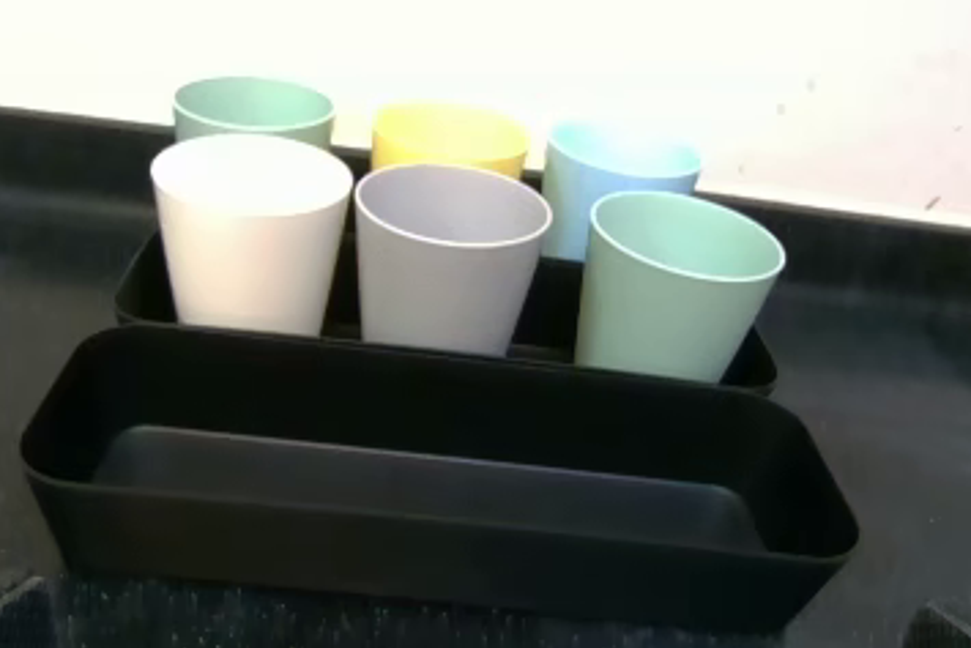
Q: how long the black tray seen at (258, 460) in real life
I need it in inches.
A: 10.5 inches
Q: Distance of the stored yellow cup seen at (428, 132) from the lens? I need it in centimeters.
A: 45.1 centimeters
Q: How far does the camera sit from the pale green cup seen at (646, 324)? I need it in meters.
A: 0.348 meters
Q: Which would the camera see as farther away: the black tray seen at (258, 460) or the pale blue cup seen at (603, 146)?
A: the pale blue cup
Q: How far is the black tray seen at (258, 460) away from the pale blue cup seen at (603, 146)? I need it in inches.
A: 9.8 inches
